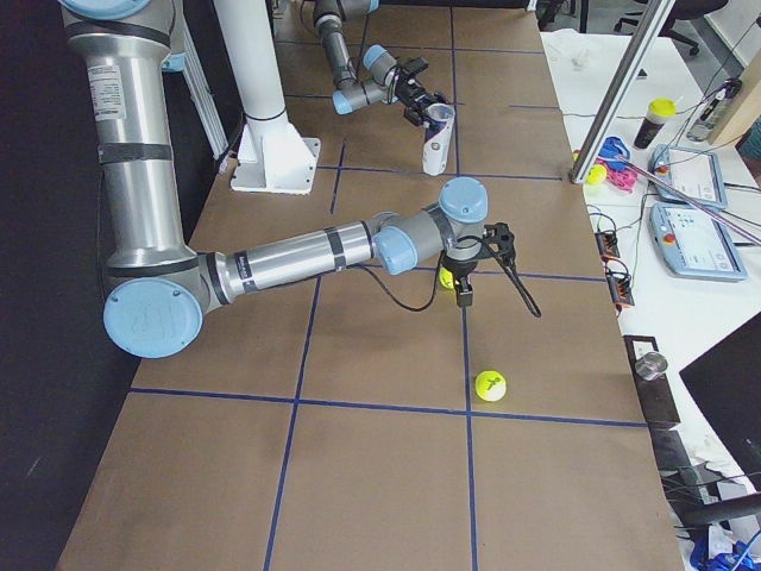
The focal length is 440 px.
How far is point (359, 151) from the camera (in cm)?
152.9
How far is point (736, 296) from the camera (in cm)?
131.1
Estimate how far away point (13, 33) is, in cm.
71.6
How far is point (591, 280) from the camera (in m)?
1.22
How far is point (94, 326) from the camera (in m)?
1.03
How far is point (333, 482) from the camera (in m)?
0.93
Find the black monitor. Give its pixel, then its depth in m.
(727, 378), 0.878 m
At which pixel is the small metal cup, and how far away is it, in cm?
(649, 366), 107.4 cm
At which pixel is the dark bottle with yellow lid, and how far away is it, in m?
(659, 110), 1.560 m
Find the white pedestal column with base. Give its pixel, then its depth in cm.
(272, 157), 137.2 cm
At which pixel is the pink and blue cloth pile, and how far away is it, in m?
(615, 154), 1.649 m
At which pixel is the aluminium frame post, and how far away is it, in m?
(653, 19), 1.020 m
